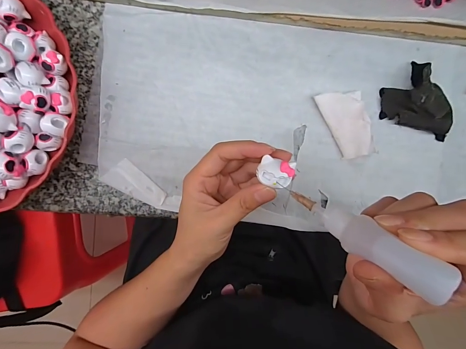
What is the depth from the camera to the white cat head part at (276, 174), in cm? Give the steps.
Edge pixels: (257, 167), (294, 177)
Actual span parallel to the image plane ≈ 2.7 cm
Span in pixels = sqrt((294 - 257)^2 + (177 - 167)^2) = 38 px
Focal length ≈ 260 px
Distance = focal length * actual span / span in pixels = 260 * 2.7 / 38 = 18.5 cm
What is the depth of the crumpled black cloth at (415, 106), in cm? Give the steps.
Edge pixels: (412, 61), (443, 141)
Actual span parallel to the image plane ≈ 9.7 cm
Span in pixels = sqrt((443 - 412)^2 + (141 - 61)^2) = 86 px
Distance = focal length * actual span / span in pixels = 260 * 9.7 / 86 = 29.3 cm
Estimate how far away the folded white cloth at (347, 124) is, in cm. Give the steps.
Edge pixels: (335, 92), (357, 157)
Actual span parallel to the image plane ≈ 7.8 cm
Span in pixels = sqrt((357 - 335)^2 + (157 - 92)^2) = 69 px
Distance = focal length * actual span / span in pixels = 260 * 7.8 / 69 = 29.4 cm
